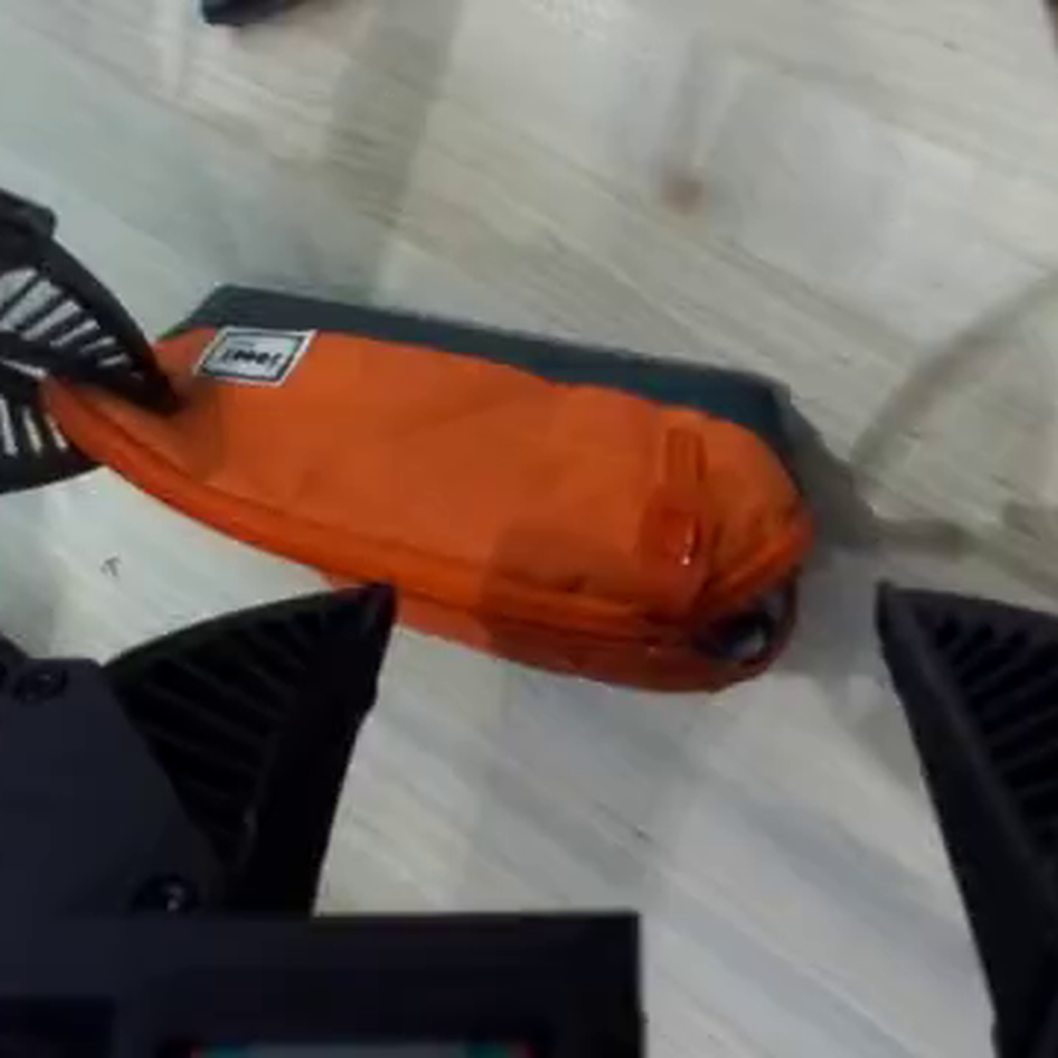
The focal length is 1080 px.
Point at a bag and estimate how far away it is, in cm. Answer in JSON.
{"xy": [539, 480], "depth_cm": 26.4}
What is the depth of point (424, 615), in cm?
26.7
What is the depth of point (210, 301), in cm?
36.0
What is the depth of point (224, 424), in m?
0.301
